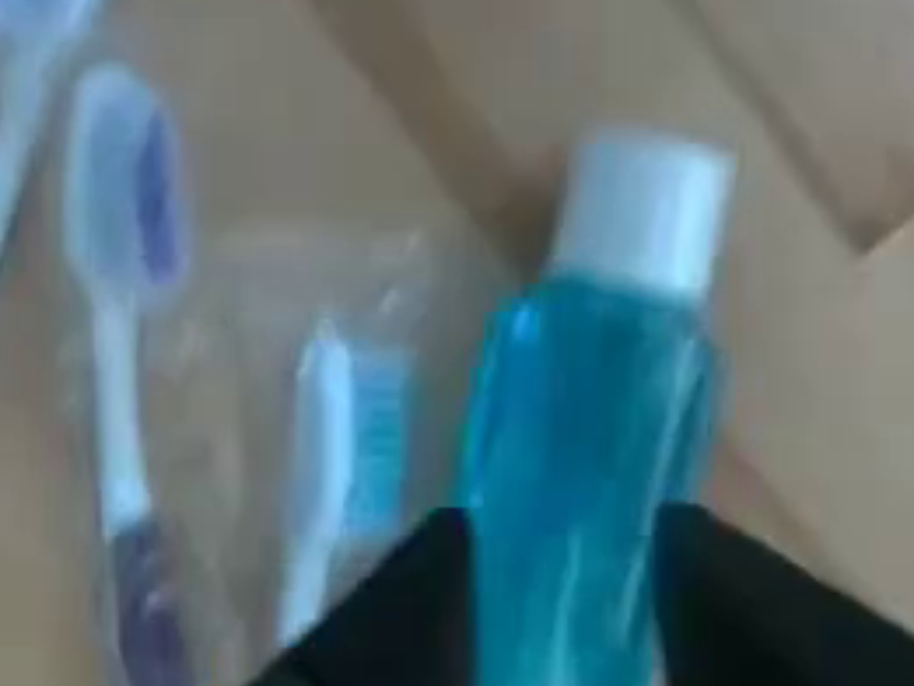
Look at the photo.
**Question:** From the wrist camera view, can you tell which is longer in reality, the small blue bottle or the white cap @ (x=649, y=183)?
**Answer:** the small blue bottle

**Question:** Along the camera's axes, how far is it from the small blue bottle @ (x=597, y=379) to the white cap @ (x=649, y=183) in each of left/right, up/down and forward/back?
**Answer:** right 0.8 centimetres, up 2.6 centimetres, forward 0.7 centimetres

